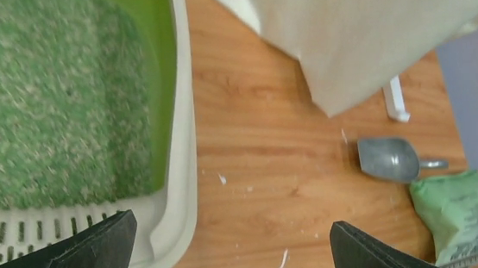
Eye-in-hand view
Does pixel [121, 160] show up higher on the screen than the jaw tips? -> yes
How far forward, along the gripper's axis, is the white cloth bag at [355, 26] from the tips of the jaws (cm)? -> 34.2 cm
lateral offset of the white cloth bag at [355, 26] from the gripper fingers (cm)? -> right: 14.7 cm
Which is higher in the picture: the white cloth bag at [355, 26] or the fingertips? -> the white cloth bag at [355, 26]
